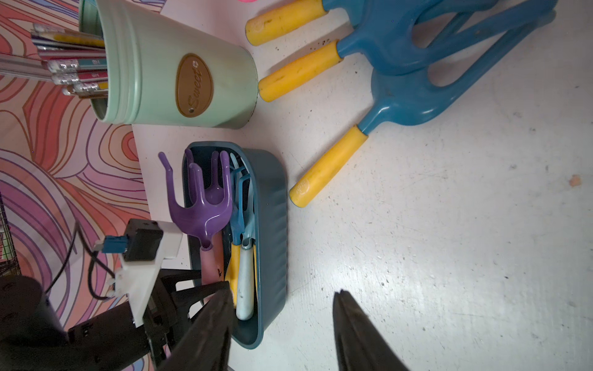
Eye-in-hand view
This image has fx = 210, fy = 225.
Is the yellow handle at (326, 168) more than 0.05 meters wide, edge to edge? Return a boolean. False
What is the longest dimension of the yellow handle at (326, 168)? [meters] 0.098 meters.
